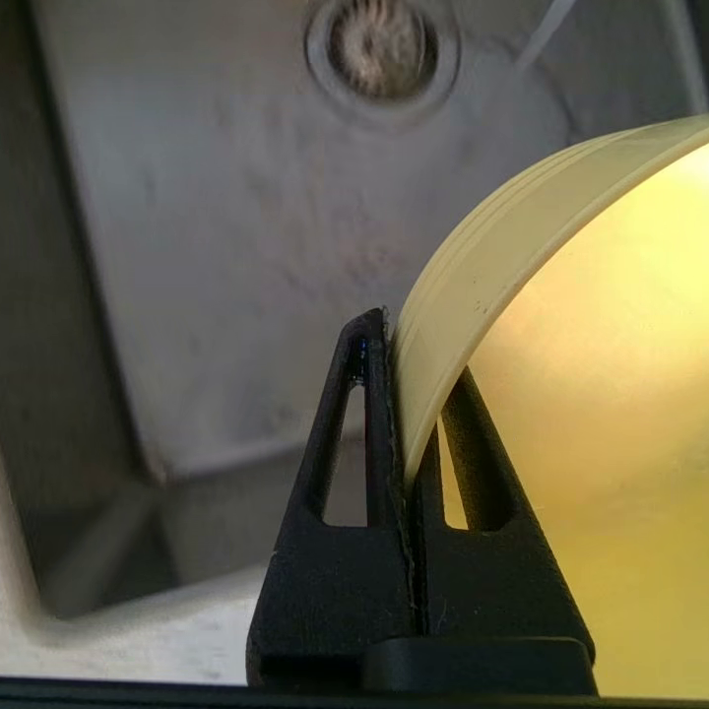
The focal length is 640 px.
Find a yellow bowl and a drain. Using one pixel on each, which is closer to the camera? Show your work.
Yellow bowl: at (684, 296), depth ≈ 16.6 cm
Drain: at (383, 42), depth ≈ 46.6 cm
Comparison: 16.6 < 46.6
Answer: yellow bowl
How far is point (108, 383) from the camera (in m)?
0.43
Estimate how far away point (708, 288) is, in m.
0.17
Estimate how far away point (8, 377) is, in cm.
26.8
